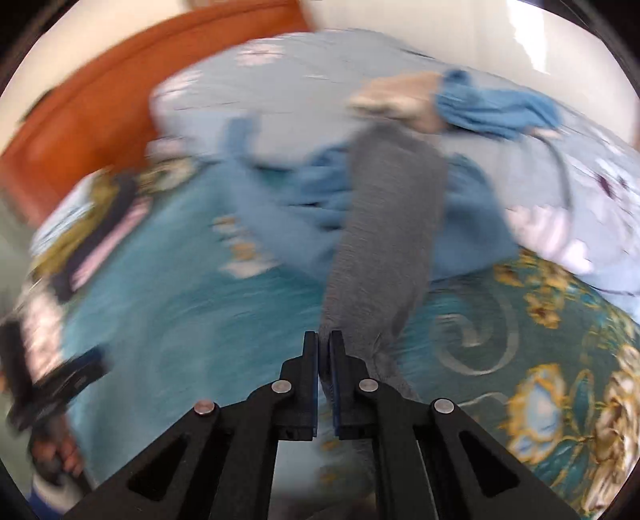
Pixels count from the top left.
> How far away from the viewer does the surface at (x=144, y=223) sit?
About 36 cm
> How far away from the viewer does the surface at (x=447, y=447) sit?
About 5 cm
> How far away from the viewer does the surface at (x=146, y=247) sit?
About 33 cm
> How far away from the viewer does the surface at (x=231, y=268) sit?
About 27 cm
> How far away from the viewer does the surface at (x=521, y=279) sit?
About 20 cm
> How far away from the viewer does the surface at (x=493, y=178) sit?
About 25 cm
